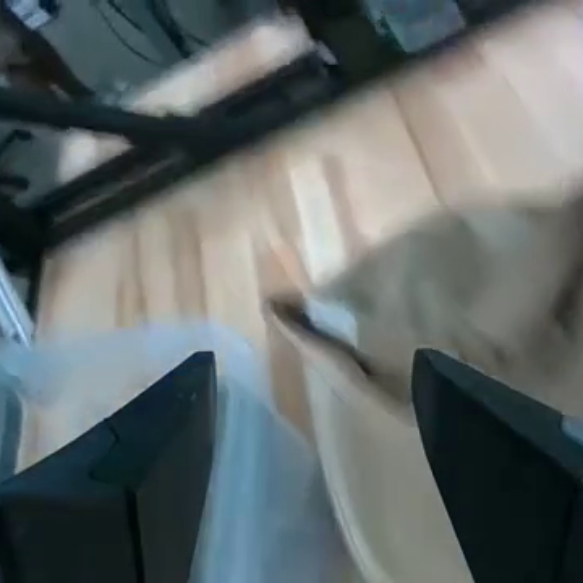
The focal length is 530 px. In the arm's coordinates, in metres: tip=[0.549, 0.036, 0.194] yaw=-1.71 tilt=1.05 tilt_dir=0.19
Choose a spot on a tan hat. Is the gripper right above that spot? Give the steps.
Tan hat: pixel (455, 300)
Where the gripper would land: (498, 537)
Gap right in the picture ~ 0.008 m (as if seen from straight overhead; perspective puts the point's pixel left of the landing spot)
Gap up in the picture ~ 0.115 m
Picture right, in the arm's axes = (cos(yaw), sin(yaw)) = (cos(-1.71), sin(-1.71)) = (-0.139, -0.990)
Picture up, in the arm's axes = (-sin(yaw), cos(yaw)) = (0.990, -0.139)
Move = gap right * picture right + gap up * picture up = 0.008 * (-0.139, -0.990) + 0.115 * (0.990, -0.139) = (0.113, -0.024) m
Goal = tip + move = (0.549, 0.036) + (0.113, -0.024) = (0.662, 0.012) m
Distance to move = sqrt(0.113**2 + (-0.024)**2) = 0.116 m
Lined up (within 0.02 m)? 0.116 >= 0.02, so no
